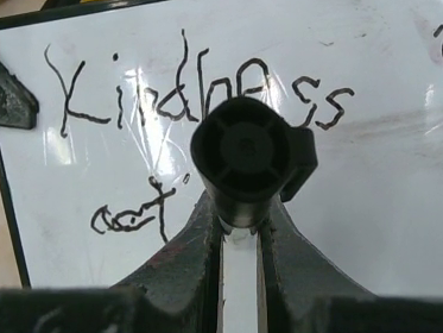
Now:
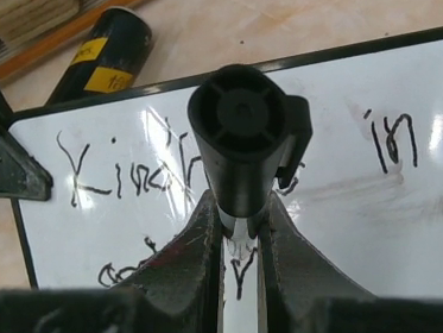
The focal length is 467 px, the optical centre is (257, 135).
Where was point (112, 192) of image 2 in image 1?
[111, 120]
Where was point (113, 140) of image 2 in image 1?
[115, 57]
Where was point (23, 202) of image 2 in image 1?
[1, 130]
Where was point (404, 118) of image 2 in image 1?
out of view
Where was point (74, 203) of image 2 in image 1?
[64, 133]
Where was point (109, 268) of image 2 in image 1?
[105, 211]
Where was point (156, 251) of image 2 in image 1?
[162, 193]
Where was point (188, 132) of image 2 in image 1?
[209, 49]
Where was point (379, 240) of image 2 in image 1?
[439, 187]
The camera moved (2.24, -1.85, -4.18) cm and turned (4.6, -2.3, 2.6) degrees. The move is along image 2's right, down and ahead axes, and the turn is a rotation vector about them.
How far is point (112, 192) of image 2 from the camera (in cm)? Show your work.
In image 1: (111, 120)
Lens distortion: small
Without the rotation = (111, 120) rotated by (-4.6, 2.3, -2.6) degrees = (131, 164)
Parallax in y = 164 − 192 = -28 px
Pixels from centre = 164 − 135 = 29 px
Depth = (focal length × move down − pixels from centre × move ahead) / parallax = (467 × (-1.85) − 29 × (-4.18)) / (-28) = (-863.95 − (-121.22)) / (-28) = -742.73 / (-28) = 26.5 cm
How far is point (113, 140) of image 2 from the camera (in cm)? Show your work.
In image 1: (115, 57)
Lens distortion: small
Without the rotation = (115, 57) rotated by (-4.6, 2.3, -2.6) degrees = (134, 102)
Parallax in y = 102 − 140 = -38 px
Pixels from centre = 102 − 135 = -33 px
Depth = (focal length × move down − pixels from centre × move ahead) / parallax = (467 × (-1.85) − (-33) × (-4.18)) / (-38) = (-863.95 − 137.94) / (-38) = -1001.89 / (-38) = 26.4 cm
